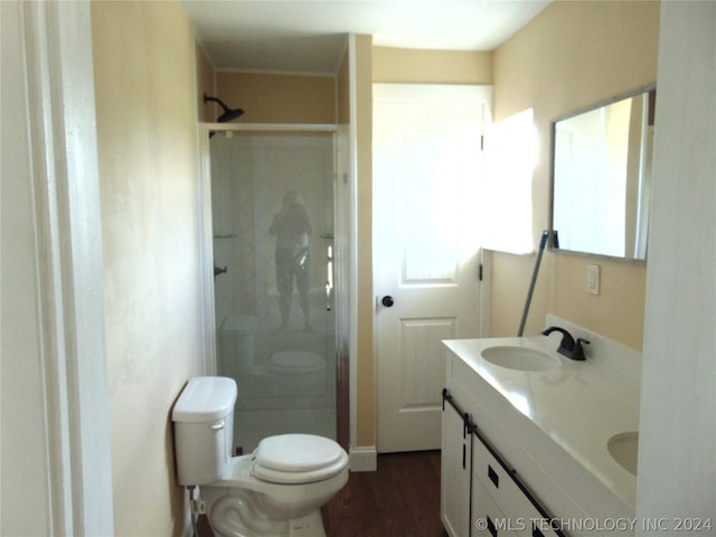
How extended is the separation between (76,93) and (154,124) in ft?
3.91

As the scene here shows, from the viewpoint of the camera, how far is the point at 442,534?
2.20 m

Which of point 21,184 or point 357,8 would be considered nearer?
point 21,184

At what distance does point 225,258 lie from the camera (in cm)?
289

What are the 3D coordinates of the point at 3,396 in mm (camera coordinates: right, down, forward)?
(-415, 150, 569)

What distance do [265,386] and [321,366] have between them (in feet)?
1.26

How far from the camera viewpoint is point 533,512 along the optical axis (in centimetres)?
132

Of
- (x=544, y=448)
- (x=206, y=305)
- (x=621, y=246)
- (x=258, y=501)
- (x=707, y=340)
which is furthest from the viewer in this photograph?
(x=206, y=305)

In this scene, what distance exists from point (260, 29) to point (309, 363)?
6.37 feet

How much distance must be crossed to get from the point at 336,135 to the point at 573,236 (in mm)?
1477

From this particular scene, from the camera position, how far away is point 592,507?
1.09 m

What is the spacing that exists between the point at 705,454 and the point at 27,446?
0.77m

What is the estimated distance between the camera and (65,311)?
0.60 metres

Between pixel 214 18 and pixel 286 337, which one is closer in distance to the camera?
pixel 214 18

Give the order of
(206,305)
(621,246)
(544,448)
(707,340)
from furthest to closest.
(206,305) → (621,246) → (544,448) → (707,340)

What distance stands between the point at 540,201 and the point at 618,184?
54 cm

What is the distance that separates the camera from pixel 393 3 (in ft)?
7.19

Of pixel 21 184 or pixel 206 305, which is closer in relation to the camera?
pixel 21 184

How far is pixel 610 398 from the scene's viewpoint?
1.49 meters

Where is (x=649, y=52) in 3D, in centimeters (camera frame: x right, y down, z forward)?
(94, -70, 157)

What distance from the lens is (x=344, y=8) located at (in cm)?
224

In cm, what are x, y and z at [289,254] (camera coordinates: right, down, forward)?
(-42, -9, 299)

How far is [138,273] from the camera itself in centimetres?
149
